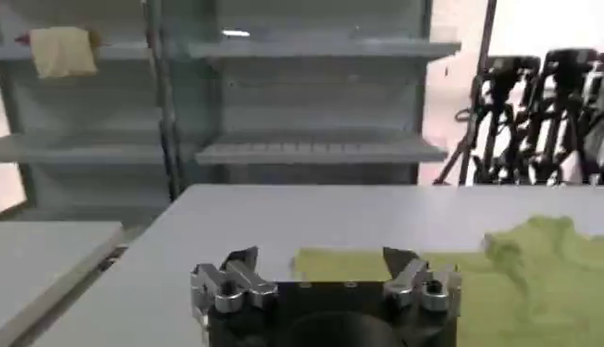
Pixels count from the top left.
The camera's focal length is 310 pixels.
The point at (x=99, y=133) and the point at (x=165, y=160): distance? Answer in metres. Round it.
0.64 m
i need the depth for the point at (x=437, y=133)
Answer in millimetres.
1494 mm
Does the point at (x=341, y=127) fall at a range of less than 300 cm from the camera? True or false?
true
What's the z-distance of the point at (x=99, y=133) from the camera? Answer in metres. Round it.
1.42 m
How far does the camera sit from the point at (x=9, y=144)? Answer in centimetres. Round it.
124 cm
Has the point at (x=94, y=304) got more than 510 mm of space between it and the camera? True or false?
false
